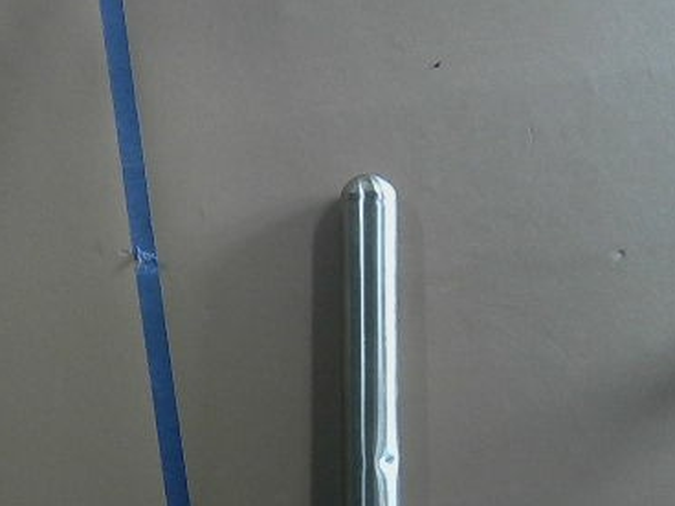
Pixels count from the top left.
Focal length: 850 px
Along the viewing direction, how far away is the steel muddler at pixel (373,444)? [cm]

About 36.0 centimeters from the camera.

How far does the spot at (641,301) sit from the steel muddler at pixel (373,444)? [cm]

13.5 centimeters or so.

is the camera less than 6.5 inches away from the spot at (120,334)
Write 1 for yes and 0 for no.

0

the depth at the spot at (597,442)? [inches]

Its depth is about 15.3 inches.

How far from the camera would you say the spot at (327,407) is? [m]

Its depth is about 0.372 meters.

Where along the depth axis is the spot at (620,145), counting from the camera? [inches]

Looks like 15.4 inches.

